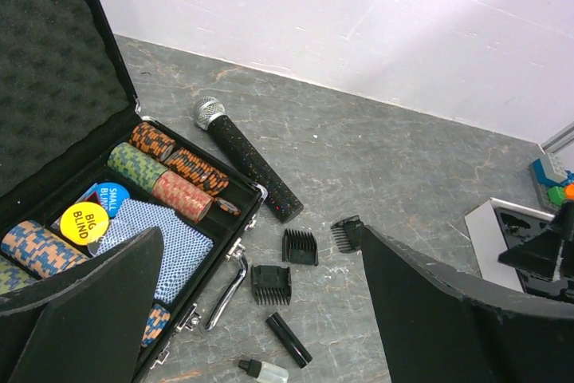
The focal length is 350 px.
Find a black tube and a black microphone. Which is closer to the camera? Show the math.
Black tube: at (288, 339), depth ≈ 39.4 cm
Black microphone: at (249, 167), depth ≈ 49.4 cm
Compare the depths: 39.4 < 49.4
Closer: black tube
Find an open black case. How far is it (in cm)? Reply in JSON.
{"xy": [18, 104], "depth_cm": 35.0}
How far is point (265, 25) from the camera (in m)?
0.607
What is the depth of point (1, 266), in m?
0.318
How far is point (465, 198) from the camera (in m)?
0.653
